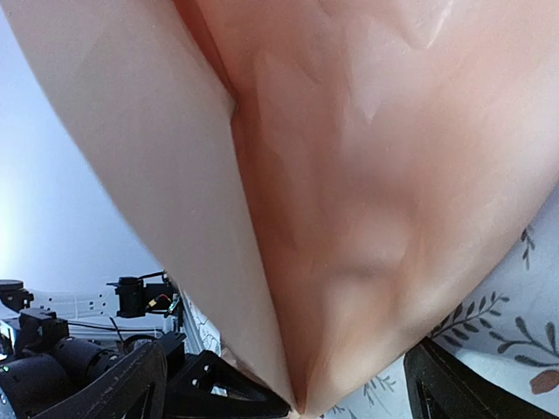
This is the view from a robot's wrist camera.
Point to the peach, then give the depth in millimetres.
No peach in view, so I can't say.
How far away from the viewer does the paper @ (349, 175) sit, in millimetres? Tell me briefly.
123 mm from the camera.
